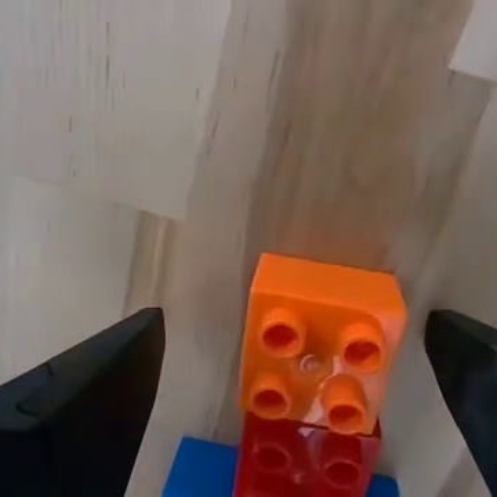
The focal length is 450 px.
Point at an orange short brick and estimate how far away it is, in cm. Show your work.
Location: (322, 338)
Opposite edges: (308, 421), (335, 266)
Size in pixels = √((335 − 308)² + (421 − 266)²) = 157 px
True size ≈ 3.4 cm
Distance = focal length × true size / size in pixels = 450 × 3.4 / 157 = 9.7 cm
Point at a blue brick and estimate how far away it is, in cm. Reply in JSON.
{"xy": [198, 471], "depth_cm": 12.3}
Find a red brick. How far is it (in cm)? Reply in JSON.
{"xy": [309, 456], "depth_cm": 10.2}
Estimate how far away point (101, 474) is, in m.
0.072
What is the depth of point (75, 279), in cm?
11.5
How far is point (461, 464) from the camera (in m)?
0.124
